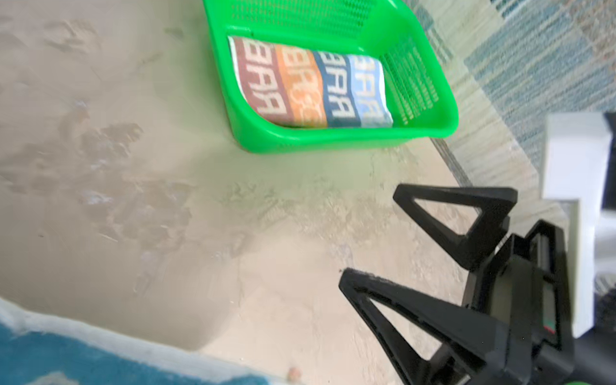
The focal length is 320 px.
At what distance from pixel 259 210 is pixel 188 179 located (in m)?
0.088

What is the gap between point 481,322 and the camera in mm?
147

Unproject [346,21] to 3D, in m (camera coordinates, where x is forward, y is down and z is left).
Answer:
(0.559, -0.277, -0.065)

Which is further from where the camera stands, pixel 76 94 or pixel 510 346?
pixel 76 94

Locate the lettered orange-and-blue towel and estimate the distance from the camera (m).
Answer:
(311,81), 0.472 m

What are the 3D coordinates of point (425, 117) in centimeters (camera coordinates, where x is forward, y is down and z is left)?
(54.2, -11.8, -19.4)

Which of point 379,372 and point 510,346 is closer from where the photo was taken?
point 510,346

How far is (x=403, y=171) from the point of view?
0.552m

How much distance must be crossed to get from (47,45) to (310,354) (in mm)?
428

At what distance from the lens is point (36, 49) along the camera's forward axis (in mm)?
341

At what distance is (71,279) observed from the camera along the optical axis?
0.284 m

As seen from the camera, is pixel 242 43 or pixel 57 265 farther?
pixel 242 43

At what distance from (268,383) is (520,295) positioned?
134 millimetres

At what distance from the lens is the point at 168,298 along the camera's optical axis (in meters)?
0.315

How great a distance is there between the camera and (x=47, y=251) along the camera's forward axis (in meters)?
0.283

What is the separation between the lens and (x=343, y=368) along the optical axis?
1.222ft

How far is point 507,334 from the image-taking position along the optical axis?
0.143 m

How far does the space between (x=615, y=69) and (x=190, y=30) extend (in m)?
0.585
